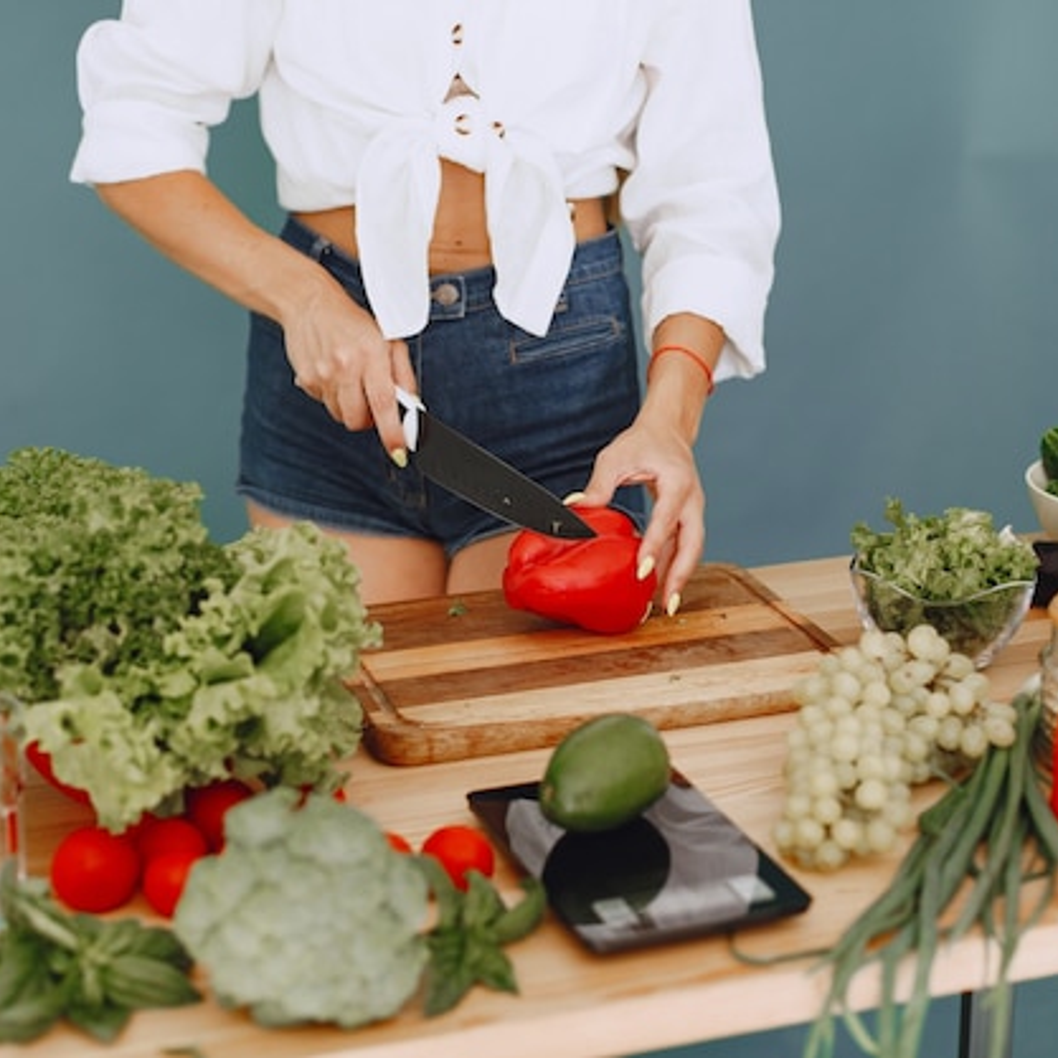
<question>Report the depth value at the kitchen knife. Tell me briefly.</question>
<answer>194 centimeters.</answer>
